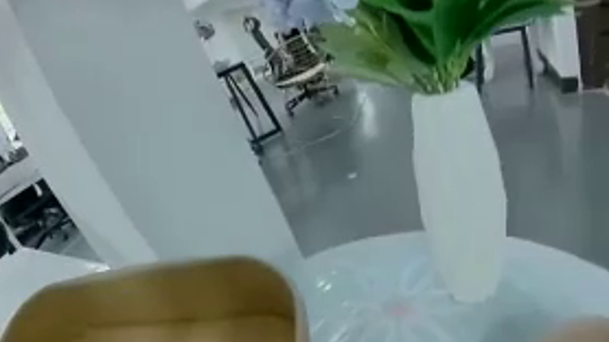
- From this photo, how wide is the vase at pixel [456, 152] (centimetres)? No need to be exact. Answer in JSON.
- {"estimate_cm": 7}
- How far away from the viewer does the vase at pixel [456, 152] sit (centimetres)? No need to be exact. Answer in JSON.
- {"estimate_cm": 23}
